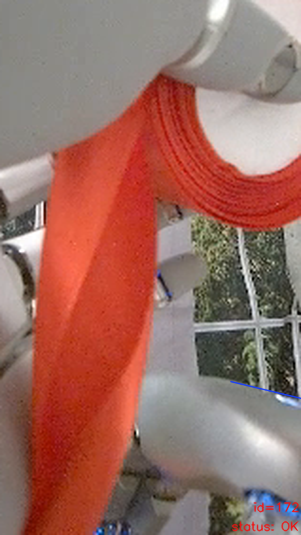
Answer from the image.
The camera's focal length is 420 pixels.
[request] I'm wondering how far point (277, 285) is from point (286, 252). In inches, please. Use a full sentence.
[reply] In the real scene, point (286, 252) and point (277, 285) are separated by 4.6 inches, point to point.
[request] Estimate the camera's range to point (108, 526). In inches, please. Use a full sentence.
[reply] The image puts point (108, 526) at a depth of 10.9 inches.
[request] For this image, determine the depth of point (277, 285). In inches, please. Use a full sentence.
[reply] In this image, the depth of point (277, 285) is roughly 34.1 inches.
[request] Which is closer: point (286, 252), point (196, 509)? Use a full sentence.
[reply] In this photo, of point (286, 252) and point (196, 509), the one closer to the camera is point (196, 509).
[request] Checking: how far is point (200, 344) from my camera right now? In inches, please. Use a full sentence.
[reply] The camera depth at point (200, 344) is 29.6 inches.
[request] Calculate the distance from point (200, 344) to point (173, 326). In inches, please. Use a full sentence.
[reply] Measured point to point, point (200, 344) and point (173, 326) are 2.3 inches apart.
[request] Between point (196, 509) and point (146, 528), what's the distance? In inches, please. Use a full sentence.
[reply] In the real scene, point (196, 509) and point (146, 528) are separated by 19.4 inches, point to point.
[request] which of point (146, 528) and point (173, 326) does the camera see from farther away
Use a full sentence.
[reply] Of the pair point (146, 528) and point (173, 326), the one farther out is point (173, 326).
